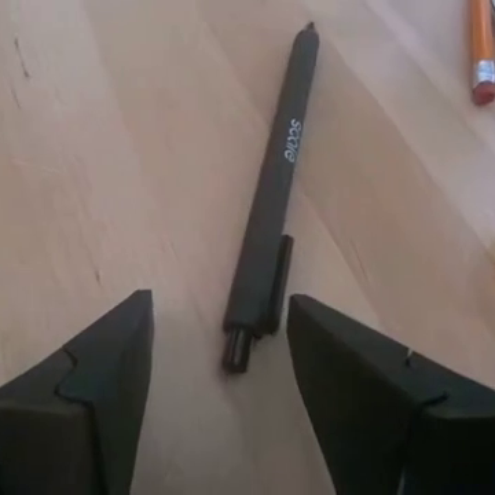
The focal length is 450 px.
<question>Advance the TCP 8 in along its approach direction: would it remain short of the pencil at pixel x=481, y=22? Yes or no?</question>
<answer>No.</answer>
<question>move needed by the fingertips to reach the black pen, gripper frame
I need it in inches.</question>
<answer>Right: 0.2 in / up: 0.3 in / back: 0.4 in.</answer>
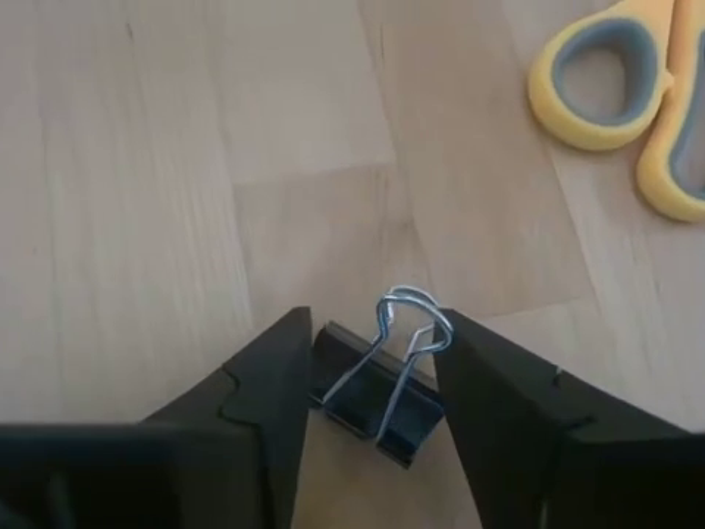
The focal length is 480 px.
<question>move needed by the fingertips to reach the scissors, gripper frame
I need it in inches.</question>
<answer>Right: 3.7 in / up: 2.8 in / forward: 2.6 in.</answer>
